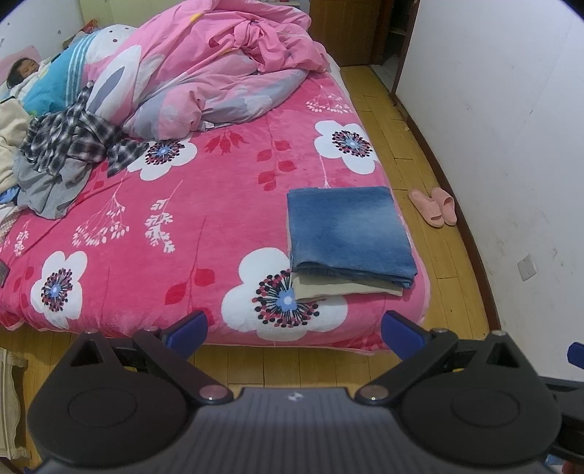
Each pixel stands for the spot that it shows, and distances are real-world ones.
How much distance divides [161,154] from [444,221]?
131.0 cm

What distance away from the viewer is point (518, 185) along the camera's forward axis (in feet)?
2.64

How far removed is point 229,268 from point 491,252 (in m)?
1.15

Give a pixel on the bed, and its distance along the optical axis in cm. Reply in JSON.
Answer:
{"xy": [204, 219], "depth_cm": 63.4}

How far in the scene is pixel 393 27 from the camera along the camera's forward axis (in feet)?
6.41

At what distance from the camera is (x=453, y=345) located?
0.265 ft

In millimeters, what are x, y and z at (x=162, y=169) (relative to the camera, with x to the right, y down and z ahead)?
(-400, -253, 744)

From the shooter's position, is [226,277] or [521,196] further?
[521,196]

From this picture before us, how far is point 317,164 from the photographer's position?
722mm

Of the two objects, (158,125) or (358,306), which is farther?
(158,125)

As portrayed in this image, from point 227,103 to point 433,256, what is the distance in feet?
3.54

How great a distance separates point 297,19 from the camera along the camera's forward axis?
3.000ft

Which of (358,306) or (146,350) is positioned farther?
(358,306)

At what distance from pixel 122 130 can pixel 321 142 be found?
2.341ft

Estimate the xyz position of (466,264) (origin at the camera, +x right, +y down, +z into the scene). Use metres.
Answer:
(0.848, 0.064, 1.152)

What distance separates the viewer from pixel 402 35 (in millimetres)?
2047

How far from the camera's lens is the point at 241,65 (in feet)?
2.80

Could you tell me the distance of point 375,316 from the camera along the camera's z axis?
519 mm
